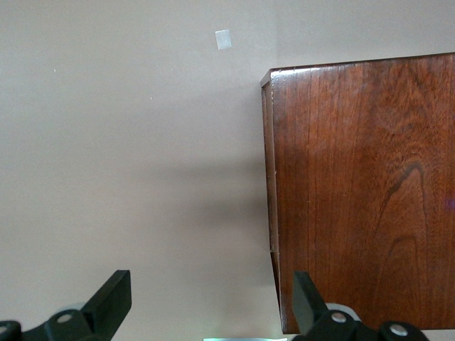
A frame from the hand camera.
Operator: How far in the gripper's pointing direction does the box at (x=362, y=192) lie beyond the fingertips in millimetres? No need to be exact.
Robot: 156 mm
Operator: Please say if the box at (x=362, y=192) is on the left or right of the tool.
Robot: right
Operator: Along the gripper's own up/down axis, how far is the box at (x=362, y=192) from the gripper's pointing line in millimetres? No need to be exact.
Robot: up 27 mm
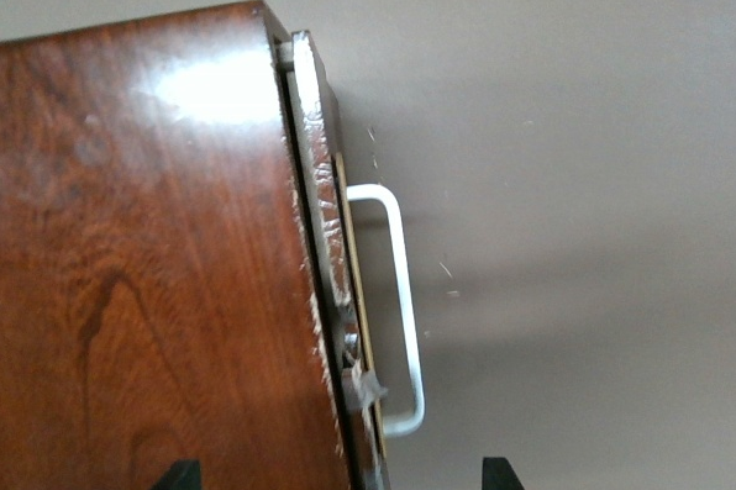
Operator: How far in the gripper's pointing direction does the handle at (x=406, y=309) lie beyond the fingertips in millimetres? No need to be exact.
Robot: 303 mm
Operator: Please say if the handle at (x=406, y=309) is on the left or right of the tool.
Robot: right
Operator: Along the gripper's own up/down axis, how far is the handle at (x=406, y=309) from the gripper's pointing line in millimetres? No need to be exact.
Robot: up 16 mm
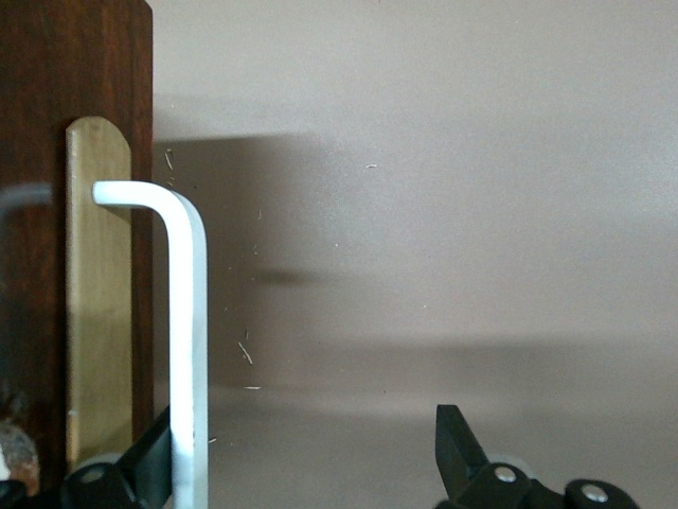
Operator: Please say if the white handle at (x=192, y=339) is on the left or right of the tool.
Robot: left
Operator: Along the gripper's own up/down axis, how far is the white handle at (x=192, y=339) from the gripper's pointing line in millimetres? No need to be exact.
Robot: up 41 mm
